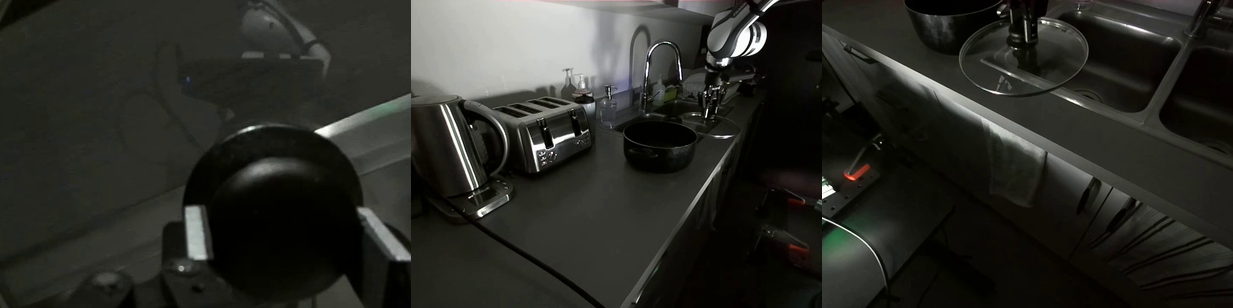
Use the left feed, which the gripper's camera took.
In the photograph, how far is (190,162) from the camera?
0.29 meters

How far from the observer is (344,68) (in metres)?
0.27

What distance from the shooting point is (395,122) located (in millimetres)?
278

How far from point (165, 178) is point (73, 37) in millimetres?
92

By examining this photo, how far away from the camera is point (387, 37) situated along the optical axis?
0.27 m

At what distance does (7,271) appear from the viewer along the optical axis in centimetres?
31.3

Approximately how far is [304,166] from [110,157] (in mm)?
158

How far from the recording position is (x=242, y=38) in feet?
0.88

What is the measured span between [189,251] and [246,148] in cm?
4.4

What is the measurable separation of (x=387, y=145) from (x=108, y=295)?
21.3 cm

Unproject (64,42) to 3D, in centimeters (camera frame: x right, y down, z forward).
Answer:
(-7.5, -5.9, 27.1)

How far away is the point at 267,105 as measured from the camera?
11.00 inches

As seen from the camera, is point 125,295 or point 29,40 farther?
point 29,40

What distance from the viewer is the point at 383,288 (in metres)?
0.14

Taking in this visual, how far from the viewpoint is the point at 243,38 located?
0.884 feet

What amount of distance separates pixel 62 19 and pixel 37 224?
122 mm

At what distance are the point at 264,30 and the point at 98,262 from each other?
0.551 feet

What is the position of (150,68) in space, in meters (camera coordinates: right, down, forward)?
(-0.029, -0.046, 0.275)

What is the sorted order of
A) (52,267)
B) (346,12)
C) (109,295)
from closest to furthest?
(109,295)
(346,12)
(52,267)

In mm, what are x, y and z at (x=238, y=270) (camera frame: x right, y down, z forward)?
(10, 37, 158)

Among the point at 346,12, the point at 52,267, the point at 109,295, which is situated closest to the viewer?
the point at 109,295

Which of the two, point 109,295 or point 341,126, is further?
point 341,126
